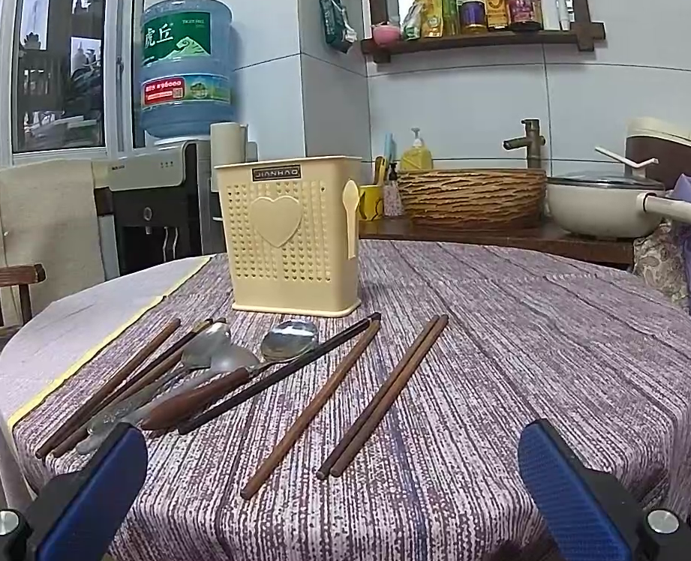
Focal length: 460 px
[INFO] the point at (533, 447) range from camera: 10.3 cm
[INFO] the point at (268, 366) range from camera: 33.7 cm
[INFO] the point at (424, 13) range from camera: 124.3 cm
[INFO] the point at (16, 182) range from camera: 92.0 cm
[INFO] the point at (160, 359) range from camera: 35.7 cm
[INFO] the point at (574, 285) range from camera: 53.3 cm
